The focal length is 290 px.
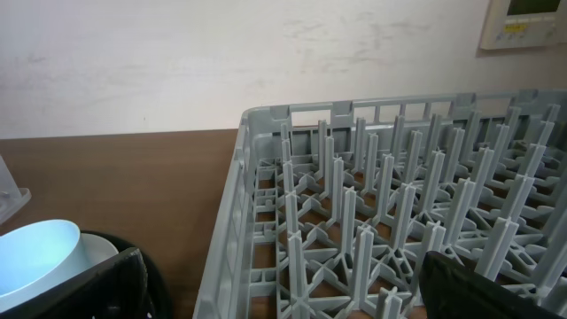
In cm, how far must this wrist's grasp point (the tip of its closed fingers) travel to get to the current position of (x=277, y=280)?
18.9

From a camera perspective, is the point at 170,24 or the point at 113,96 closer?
the point at 170,24

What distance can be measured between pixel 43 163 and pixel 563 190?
0.820 meters

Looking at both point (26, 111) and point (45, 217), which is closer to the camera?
point (45, 217)

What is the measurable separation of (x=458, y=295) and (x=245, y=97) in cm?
56.4

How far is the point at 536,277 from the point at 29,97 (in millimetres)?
893

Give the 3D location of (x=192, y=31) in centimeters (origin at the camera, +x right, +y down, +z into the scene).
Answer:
(-16.8, -24.2, 54.3)

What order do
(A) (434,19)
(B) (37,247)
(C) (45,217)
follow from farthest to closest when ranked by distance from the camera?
(A) (434,19) > (C) (45,217) > (B) (37,247)

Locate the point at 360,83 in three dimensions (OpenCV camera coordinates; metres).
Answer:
(0.158, -0.150, 0.575)

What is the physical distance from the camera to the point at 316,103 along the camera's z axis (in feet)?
1.467

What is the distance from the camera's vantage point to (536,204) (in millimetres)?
346

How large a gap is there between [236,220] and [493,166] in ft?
1.147

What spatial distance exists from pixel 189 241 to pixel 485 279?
0.328m

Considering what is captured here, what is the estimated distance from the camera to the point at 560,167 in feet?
1.256

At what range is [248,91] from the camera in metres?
0.594

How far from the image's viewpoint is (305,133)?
1.514 feet

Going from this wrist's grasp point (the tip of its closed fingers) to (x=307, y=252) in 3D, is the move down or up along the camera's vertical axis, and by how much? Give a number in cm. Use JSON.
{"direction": "down", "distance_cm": 6.2}

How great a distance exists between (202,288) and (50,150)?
2.076 feet

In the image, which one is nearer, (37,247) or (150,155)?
(37,247)

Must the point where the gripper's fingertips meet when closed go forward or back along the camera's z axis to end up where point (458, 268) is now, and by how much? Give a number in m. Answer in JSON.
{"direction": "back", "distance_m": 0.018}

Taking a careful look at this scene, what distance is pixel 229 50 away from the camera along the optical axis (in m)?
0.557

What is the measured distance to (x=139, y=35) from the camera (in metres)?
0.552

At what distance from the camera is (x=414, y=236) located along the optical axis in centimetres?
31.2

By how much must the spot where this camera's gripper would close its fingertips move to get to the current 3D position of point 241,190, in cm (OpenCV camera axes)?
(-4.0, -0.3, 19.5)

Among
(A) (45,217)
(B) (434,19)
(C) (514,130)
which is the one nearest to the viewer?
(A) (45,217)

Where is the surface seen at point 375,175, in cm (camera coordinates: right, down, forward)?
(13.3, 2.4, 40.7)

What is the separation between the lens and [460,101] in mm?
447
